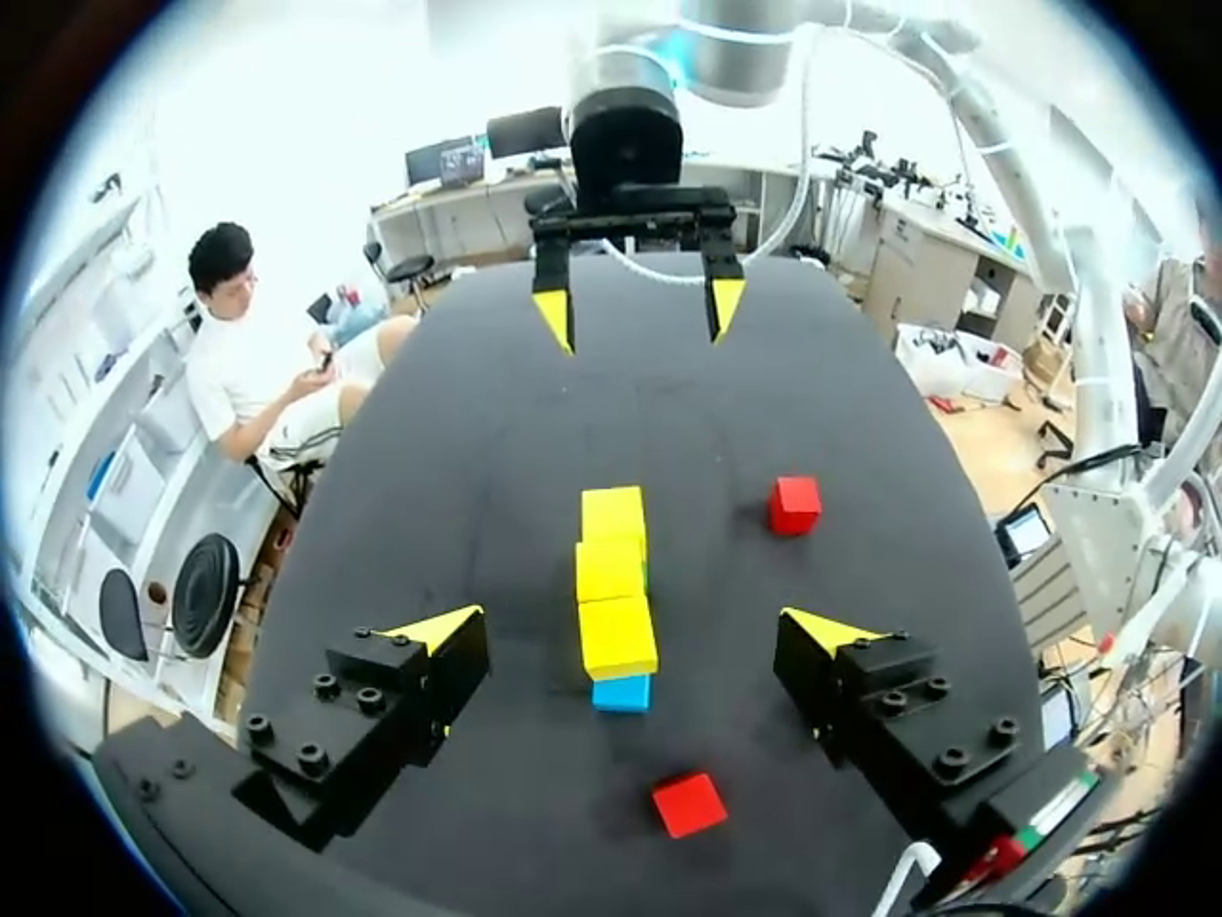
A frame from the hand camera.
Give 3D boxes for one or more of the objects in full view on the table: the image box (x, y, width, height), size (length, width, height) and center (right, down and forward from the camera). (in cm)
1. red cube: [769, 478, 52, 59], [3.4, 3.0, 3.0], [13.4, 3.8, 27.6] cm

